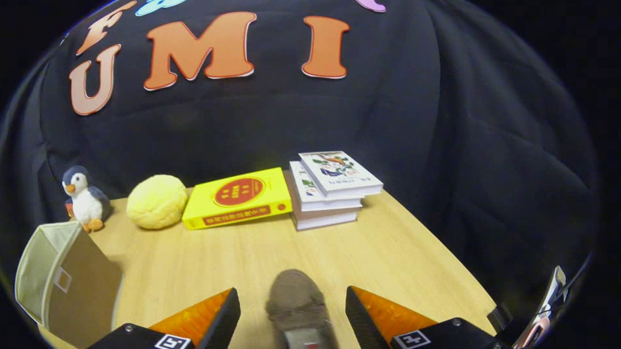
Judging from the image, how far is the surface at (184, 343) from the surface at (411, 163)?
(A) 2057 mm
(B) 957 mm
B
What distance is the surface at (411, 163) from the camera at?
(A) 854 mm
(B) 472 mm
A
Estimate the camera's range to the surface at (329, 73).
(A) 453 mm
(B) 641 mm
(C) 321 mm
(D) 227 mm
B
In terms of distance from the camera, does the surface at (339, 197) exceed the surface at (413, 183)?
(A) Yes
(B) No
B
